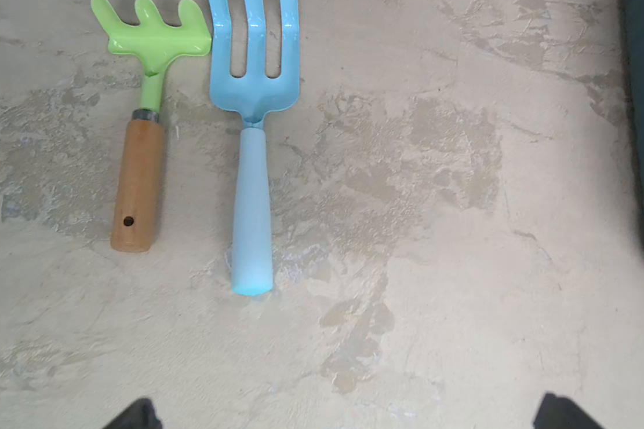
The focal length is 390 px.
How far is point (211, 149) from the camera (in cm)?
27.8
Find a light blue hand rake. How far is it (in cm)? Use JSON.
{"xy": [250, 94], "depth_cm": 27.9}
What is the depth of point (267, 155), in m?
0.281
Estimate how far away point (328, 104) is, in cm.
29.7
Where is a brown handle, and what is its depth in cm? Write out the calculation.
Position in the image: (142, 159)
Edges: (130, 252), (148, 119)
Span in pixels = √((148 - 130)² + (252 - 119)²) = 134 px
Physical span ≈ 8.3 cm
Depth = focal length × physical span / span in pixels = 390 × 8.3 / 134 = 24.2 cm
